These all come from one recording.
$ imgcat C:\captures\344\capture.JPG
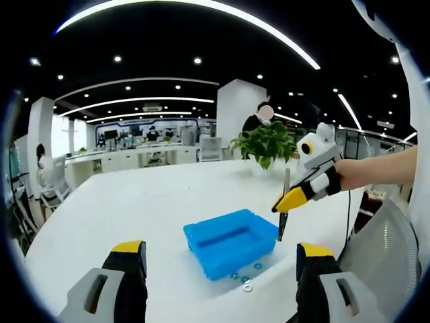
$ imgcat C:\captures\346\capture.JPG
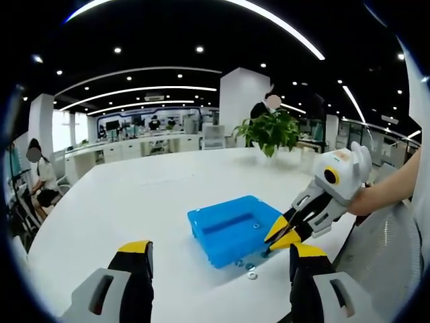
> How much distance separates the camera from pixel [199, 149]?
287.5 cm
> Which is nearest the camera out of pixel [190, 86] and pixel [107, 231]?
Pixel [107, 231]
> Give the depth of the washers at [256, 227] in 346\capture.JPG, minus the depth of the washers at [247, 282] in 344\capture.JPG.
11.3 cm
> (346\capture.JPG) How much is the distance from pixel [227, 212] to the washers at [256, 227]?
7.7 cm
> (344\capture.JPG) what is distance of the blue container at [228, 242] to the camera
29.5 cm
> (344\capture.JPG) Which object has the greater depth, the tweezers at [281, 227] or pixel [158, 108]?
Pixel [158, 108]
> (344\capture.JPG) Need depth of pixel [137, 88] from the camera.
313.3 cm
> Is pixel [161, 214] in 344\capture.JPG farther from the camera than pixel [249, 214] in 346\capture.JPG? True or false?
True
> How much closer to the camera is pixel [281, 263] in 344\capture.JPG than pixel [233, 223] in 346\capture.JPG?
9.1 cm
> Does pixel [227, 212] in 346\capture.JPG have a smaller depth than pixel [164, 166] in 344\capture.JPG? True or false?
True
